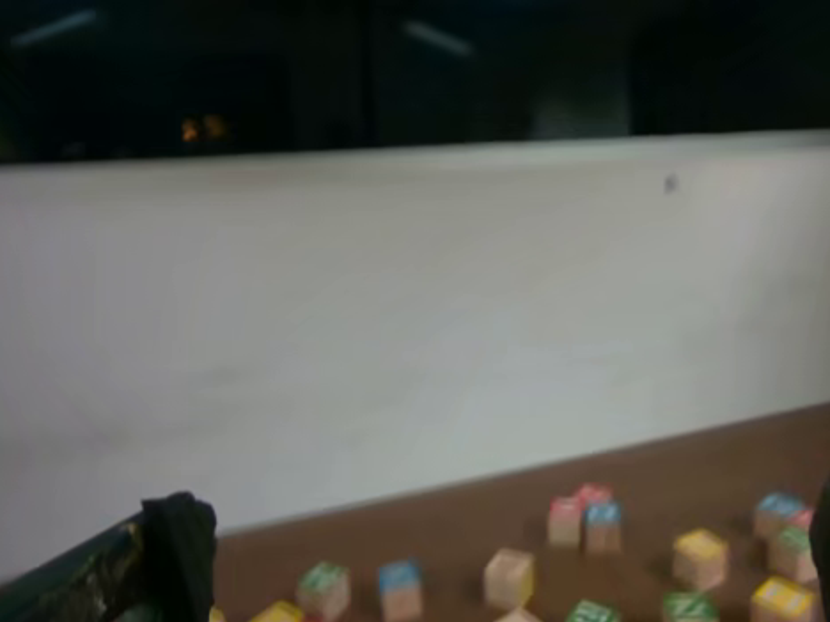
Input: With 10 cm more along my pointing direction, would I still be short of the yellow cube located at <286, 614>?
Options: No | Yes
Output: Yes
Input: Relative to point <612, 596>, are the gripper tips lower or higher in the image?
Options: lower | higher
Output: higher
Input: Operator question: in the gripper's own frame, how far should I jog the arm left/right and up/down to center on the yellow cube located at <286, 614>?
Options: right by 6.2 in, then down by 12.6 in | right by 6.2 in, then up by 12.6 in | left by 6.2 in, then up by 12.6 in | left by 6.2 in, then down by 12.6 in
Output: left by 6.2 in, then down by 12.6 in
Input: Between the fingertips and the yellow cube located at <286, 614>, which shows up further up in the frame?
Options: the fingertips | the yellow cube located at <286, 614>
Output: the fingertips
